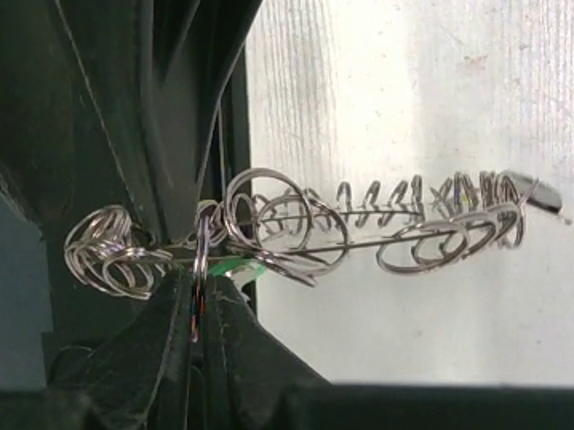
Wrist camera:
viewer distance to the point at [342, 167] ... 36 centimeters
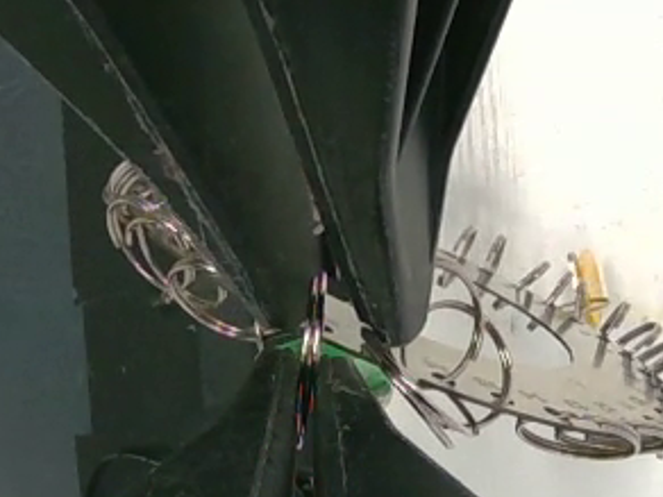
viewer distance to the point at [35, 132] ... 44 centimeters
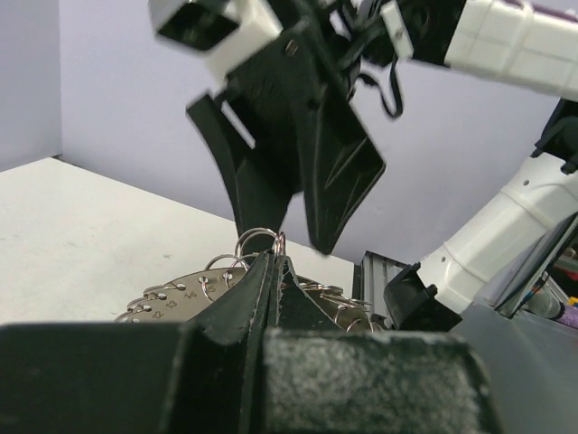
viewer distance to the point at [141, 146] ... 78 centimeters
